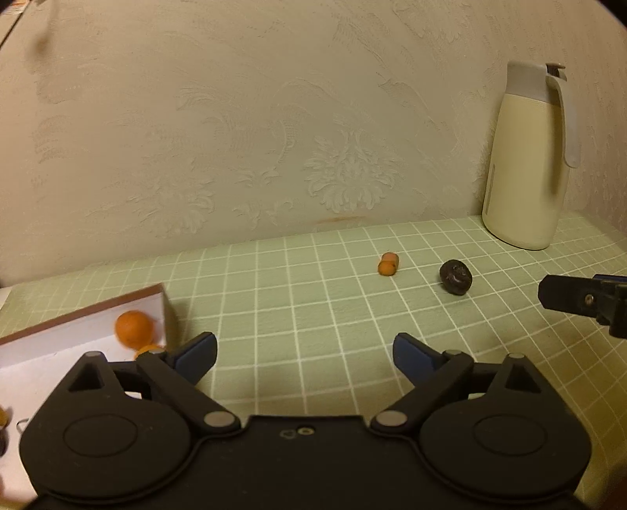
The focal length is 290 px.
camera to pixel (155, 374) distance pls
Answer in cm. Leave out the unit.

7.7

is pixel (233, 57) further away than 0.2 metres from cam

Yes

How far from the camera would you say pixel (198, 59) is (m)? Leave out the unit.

0.283

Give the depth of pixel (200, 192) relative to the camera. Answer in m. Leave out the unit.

0.384

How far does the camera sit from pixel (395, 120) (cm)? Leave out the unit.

36.0

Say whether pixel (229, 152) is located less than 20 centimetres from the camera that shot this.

No

